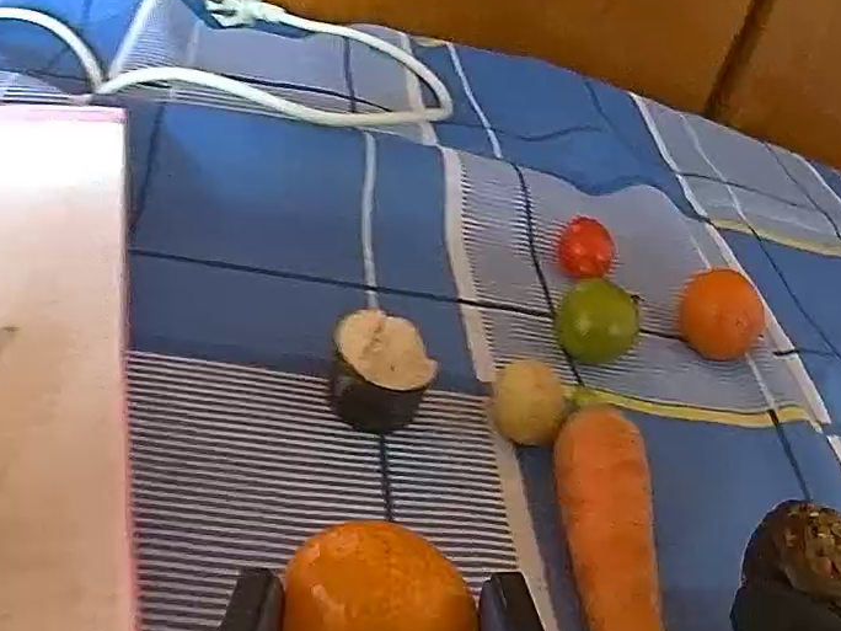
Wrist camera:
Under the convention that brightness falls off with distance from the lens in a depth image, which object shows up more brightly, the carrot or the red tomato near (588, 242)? the carrot
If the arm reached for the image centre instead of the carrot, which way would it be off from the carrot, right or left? left
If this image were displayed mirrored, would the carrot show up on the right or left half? left
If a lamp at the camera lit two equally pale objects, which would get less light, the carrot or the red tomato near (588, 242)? the red tomato
